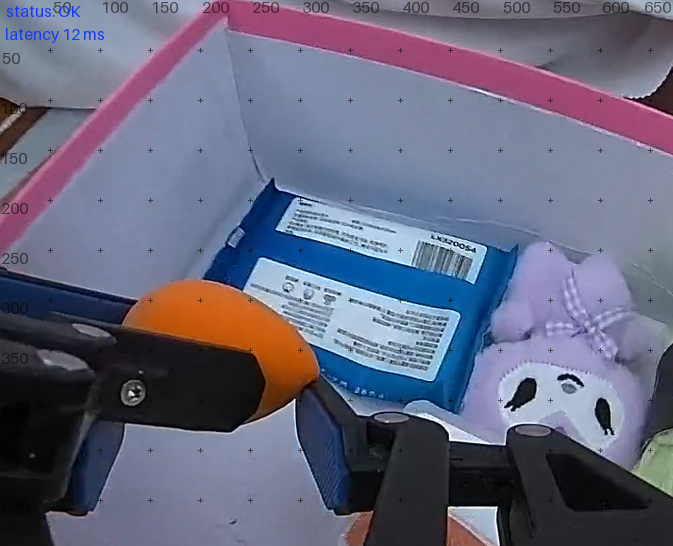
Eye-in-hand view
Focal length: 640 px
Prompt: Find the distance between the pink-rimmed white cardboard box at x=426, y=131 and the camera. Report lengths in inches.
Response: 9.7

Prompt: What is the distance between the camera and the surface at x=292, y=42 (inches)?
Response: 9.4

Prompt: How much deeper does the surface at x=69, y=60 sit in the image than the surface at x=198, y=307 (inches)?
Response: 7.6

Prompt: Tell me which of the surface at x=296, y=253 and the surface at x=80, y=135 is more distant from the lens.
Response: surface at x=296, y=253

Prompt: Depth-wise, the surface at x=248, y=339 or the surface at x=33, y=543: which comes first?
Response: surface at x=33, y=543

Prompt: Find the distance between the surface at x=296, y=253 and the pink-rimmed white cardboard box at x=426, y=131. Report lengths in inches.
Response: 3.0

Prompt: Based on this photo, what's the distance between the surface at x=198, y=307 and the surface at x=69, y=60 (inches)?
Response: 10.3

